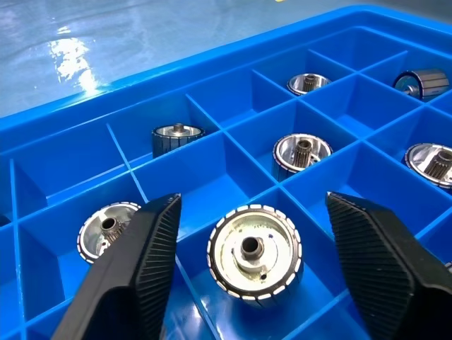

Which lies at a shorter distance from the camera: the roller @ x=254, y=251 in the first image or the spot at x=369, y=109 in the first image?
roller @ x=254, y=251 in the first image
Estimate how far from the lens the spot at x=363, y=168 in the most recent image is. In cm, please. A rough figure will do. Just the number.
16
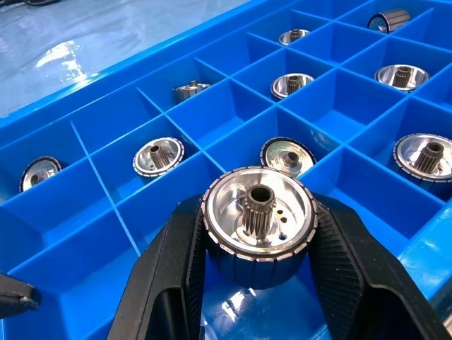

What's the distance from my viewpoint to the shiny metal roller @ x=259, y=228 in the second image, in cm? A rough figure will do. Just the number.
8
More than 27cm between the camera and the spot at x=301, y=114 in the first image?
No
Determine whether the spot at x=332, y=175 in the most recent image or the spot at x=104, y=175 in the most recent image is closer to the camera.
spot at x=332, y=175 in the most recent image
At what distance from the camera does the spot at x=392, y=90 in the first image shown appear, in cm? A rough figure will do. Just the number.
18
